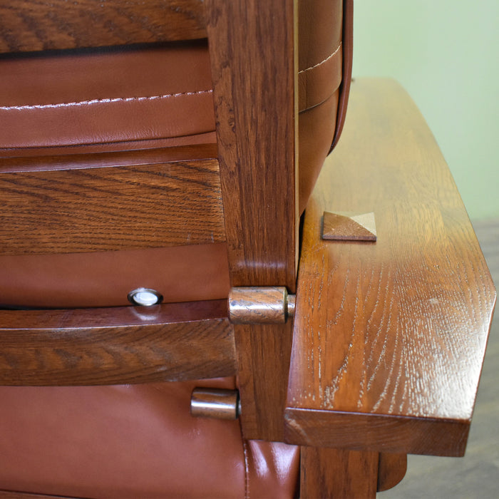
What's the camera depth reading for the wooden chair leg near (338, 473)?
A. 25.8in
B. 46.3in
=> A. 25.8in
